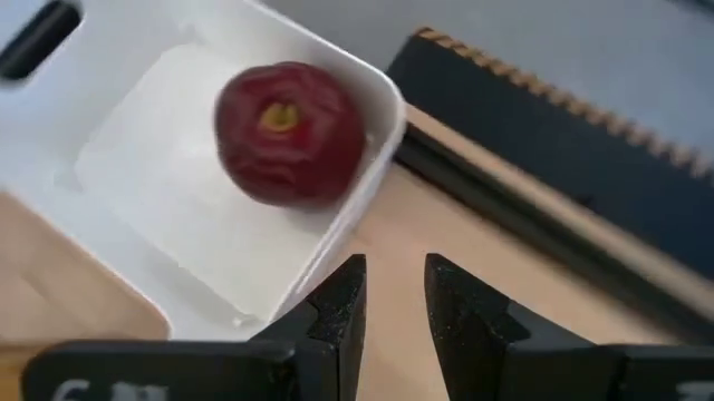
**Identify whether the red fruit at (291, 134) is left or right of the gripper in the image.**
I'm going with left.

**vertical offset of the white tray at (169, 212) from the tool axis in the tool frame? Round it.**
Move the gripper 1 in down.

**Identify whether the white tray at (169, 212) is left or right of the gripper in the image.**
I'm going with left.

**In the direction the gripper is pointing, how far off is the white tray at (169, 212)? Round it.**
Close to 5 in.

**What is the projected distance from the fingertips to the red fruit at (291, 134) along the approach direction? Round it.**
2 in along the approach axis.

